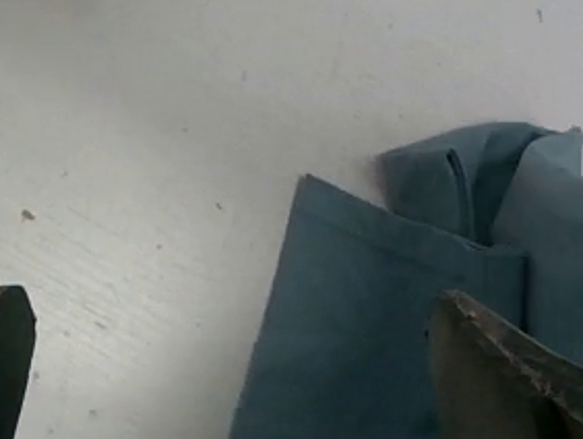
| camera-to-spot at pixel <406, 411> distance (inches) | 19.0 |
| the spot at pixel <193, 413> depth from viewpoint (inches) | 16.8 |
| estimated depth of the spot at pixel <42, 112> (inches) | 16.5 |
| distant one of the spot at pixel <526, 191>, the spot at pixel <87, 423> | spot at pixel <526, 191> |
| depth at the spot at pixel <482, 100> (inches) | 22.3 |
| viewer distance to the spot at pixel <528, 299> (inches) | 19.7 |
